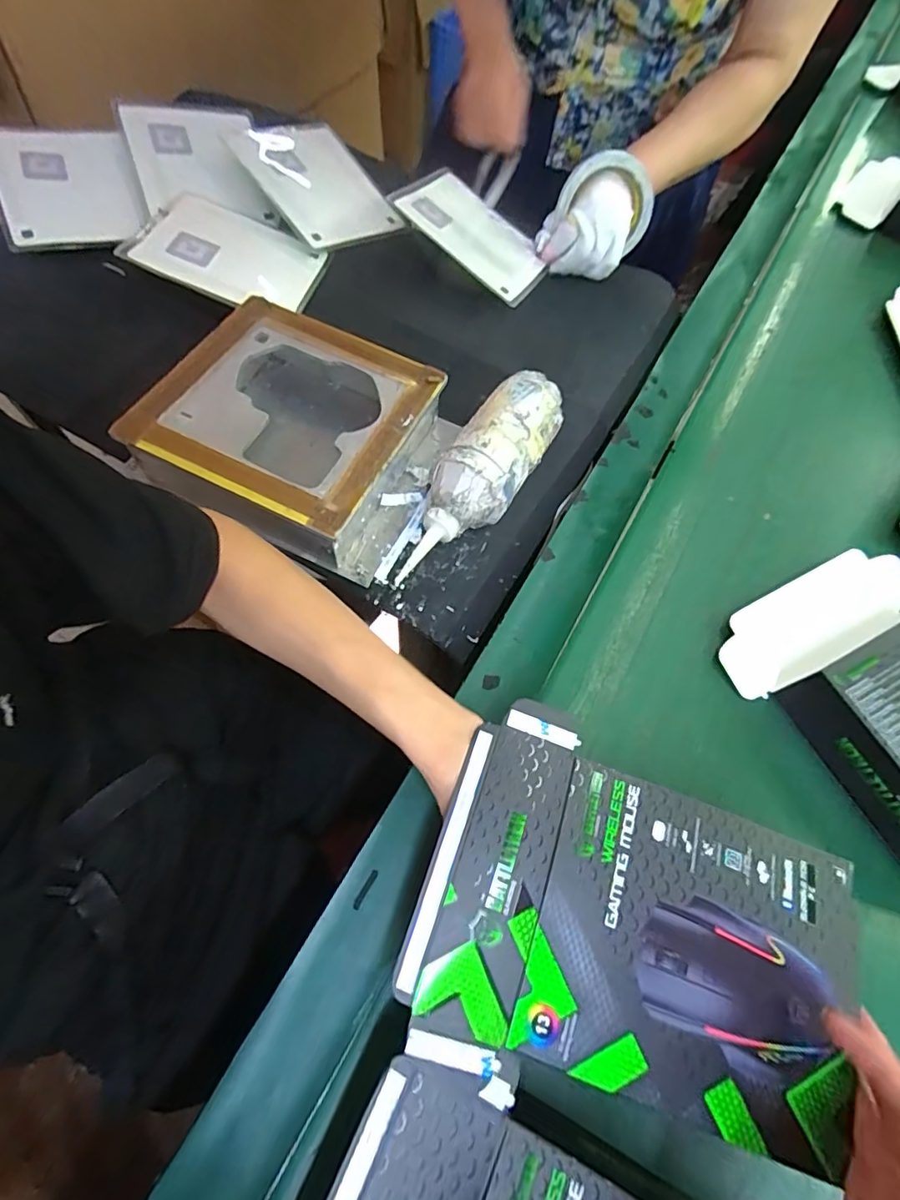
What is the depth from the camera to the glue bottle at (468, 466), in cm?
47.4
